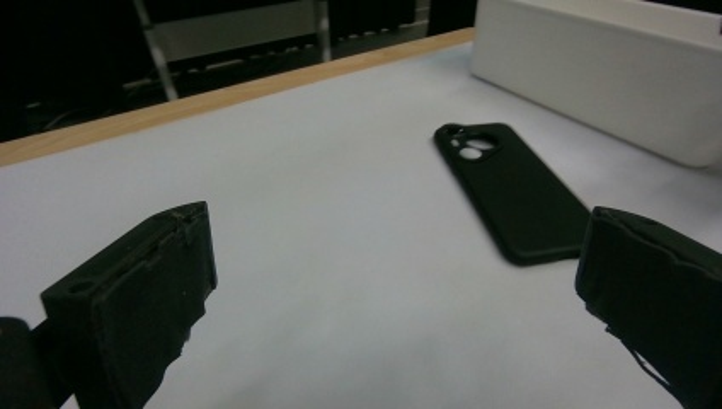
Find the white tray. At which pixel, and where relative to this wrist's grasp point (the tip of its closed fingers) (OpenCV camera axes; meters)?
(595, 69), offset (0.204, -0.132, 0.221)

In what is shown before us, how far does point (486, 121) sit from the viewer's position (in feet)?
1.23

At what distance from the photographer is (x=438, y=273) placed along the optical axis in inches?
9.08

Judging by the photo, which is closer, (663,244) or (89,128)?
(663,244)

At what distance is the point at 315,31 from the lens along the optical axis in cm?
176.4

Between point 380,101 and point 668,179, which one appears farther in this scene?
point 380,101

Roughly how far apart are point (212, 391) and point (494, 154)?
26.5 cm

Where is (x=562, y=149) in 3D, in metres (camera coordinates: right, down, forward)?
(0.184, -0.051, 0.336)

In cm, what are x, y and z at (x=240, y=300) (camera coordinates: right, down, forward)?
(-7.0, 5.6, 21.6)

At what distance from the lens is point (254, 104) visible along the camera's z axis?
404 millimetres

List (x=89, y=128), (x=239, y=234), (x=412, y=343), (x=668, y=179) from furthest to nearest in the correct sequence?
1. (x=89, y=128)
2. (x=668, y=179)
3. (x=239, y=234)
4. (x=412, y=343)

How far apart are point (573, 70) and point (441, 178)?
7.08 inches

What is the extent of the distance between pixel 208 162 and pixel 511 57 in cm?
33.0

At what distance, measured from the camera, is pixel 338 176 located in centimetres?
30.6

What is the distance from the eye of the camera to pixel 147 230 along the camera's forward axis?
0.07 m

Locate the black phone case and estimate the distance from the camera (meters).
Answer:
(511,193), 0.275 meters

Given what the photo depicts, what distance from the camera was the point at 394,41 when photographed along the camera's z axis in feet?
7.73

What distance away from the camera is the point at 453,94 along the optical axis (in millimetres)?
420

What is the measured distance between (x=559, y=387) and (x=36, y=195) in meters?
0.38
